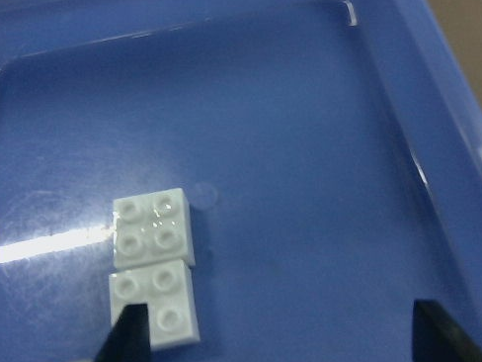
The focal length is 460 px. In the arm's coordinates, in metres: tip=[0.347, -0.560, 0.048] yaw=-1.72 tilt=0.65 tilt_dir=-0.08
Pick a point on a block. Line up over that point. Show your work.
Block: at (162, 285)
Going straight down, the gripper lands at: (278, 334)
Offset right in the picture ≈ -0.047 m
Offset up in the picture ≈ 0.017 m
Picture right, in the arm's axes = (cos(yaw), sin(yaw)) = (cos(-1.72), sin(-1.72)) = (-0.149, -0.989)
Picture up, in the arm's axes = (-sin(yaw), cos(yaw)) = (0.989, -0.149)
Move = offset right × picture right + offset up × picture up = -0.047 × (-0.149, -0.989) + 0.017 × (0.989, -0.149) = (0.024, 0.044) m
New position = tip + move = (0.347, -0.560) + (0.024, 0.044) = (0.371, -0.516) m
Distance to move = √(0.024² + 0.044²) = 0.050 m
Lined up before the move (within 0.02 m)? 0.050 ≥ 0.02, so no
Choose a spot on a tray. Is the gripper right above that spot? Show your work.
Tray: at (279, 80)
Going straight down, the gripper lands at: (278, 334)
Offset right in the picture ≈ 0.007 m
Offset up in the picture ≈ 0.133 m
Picture right, in the arm's axes = (cos(yaw), sin(yaw)) = (cos(-1.72), sin(-1.72)) = (-0.149, -0.989)
Picture up, in the arm's axes = (-sin(yaw), cos(yaw)) = (0.989, -0.149)
Move = offset right × picture right + offset up × picture up = 0.007 × (-0.149, -0.989) + 0.133 × (0.989, -0.149) = (0.130, -0.027) m
New position = tip + move = (0.347, -0.560) + (0.130, -0.027) = (0.477, -0.587) m
Distance to move = √(0.130² + (-0.027)²) = 0.133 m
Lined up (within 0.02 m)? 0.133 ≥ 0.02, so no
